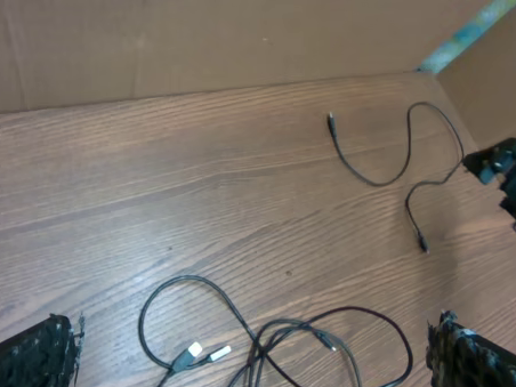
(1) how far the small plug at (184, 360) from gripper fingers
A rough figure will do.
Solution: ~0.40 metres.
